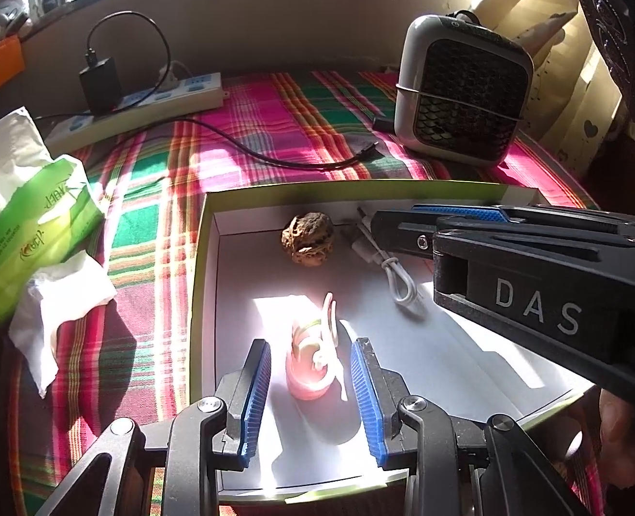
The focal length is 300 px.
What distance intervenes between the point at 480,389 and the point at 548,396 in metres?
0.05

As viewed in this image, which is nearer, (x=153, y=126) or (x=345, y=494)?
(x=345, y=494)

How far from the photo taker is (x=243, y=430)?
0.07 m

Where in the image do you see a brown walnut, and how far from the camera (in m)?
(307, 238), 0.147 m

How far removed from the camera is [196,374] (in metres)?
0.10

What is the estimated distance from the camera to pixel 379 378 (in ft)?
0.29

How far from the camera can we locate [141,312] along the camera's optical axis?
14.2 centimetres

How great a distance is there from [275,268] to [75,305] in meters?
0.12

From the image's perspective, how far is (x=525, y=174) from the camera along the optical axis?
26.4 centimetres

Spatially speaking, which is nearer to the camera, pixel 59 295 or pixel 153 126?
pixel 59 295

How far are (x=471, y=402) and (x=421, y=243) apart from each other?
3.43 inches

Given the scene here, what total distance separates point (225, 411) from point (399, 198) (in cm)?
15.1

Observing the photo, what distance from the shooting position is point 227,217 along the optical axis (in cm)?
16.4

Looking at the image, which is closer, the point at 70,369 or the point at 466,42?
the point at 70,369

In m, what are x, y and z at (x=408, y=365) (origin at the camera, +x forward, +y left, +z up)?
(0.133, -0.045, -0.052)

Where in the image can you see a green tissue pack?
(16,218)

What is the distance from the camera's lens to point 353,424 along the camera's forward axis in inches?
4.50

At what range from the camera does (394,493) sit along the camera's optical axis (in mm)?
96

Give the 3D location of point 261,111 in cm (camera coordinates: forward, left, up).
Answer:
(29.3, 5.9, 15.9)
